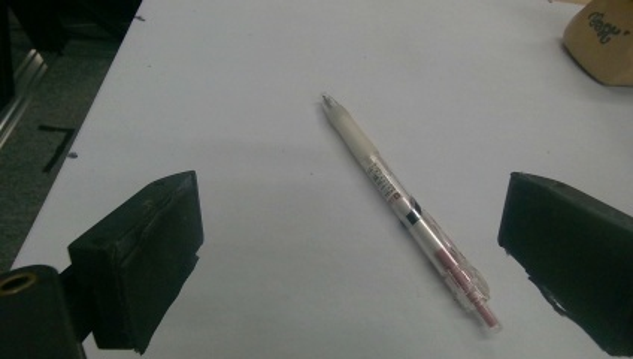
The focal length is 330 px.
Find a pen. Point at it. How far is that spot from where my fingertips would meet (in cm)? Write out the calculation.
Where the fingertips would meet: pixel (345, 185), depth ≈ 11.2 cm
Pen: pixel (465, 280), depth ≈ 14.3 cm
Ahead = object depth - fingertip depth = 14.3 - 11.2 = 3.1 cm
Right of the fingertips ≈ 5.6 cm
Down from the fingertips ≈ 4.3 cm
Total distance = √(ahead² + right² + down²) = √(3.1² + 5.6² + 4.3²) = 7.7 cm
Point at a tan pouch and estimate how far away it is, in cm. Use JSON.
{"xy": [599, 35], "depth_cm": 26.7}
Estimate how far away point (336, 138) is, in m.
0.193
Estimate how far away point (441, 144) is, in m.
0.205
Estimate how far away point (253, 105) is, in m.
0.198
